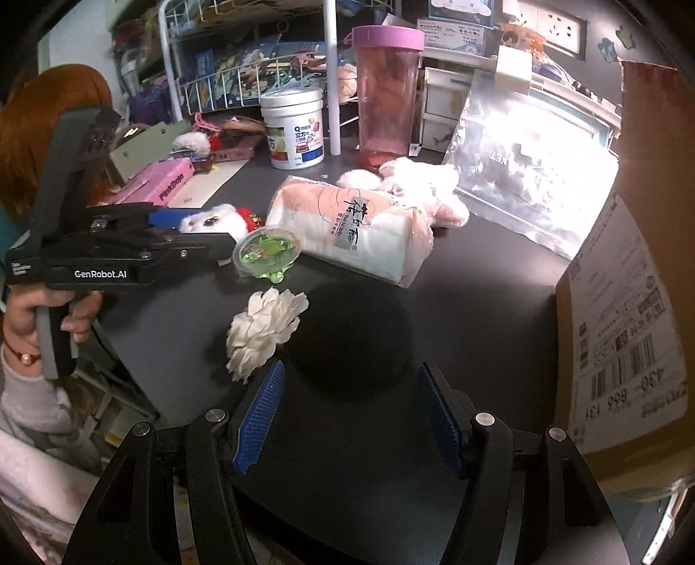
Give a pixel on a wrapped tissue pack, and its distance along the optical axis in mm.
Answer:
(356, 230), 165 mm

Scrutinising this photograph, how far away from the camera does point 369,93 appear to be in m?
0.208

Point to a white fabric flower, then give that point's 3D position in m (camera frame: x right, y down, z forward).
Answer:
(263,332), at (-0.038, 0.016, 0.115)

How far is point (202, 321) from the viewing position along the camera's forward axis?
157mm

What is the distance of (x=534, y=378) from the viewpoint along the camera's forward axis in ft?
0.412

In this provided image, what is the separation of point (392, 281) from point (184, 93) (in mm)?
520

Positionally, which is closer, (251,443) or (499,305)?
(251,443)

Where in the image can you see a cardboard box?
(629,304)

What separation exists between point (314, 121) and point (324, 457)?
1.003 feet

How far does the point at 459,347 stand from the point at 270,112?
28.3 cm

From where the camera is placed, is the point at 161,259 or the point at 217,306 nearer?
the point at 161,259

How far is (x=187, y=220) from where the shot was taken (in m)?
0.177

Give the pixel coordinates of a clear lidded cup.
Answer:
(267, 252)

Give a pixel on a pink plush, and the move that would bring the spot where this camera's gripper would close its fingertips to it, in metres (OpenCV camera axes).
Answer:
(416, 183), offset (0.052, -0.123, 0.059)

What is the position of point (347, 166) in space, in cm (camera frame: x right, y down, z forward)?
(0.0, -15.3, 28.9)

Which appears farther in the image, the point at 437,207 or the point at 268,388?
the point at 437,207

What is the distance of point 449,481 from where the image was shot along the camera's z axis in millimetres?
97

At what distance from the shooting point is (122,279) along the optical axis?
0.106 m

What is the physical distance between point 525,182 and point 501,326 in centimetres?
16.9

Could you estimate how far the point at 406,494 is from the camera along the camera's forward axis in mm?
95

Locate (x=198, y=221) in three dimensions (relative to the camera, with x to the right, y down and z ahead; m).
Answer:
(-0.111, -0.056, 0.173)

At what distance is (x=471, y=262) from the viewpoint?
18.6 centimetres
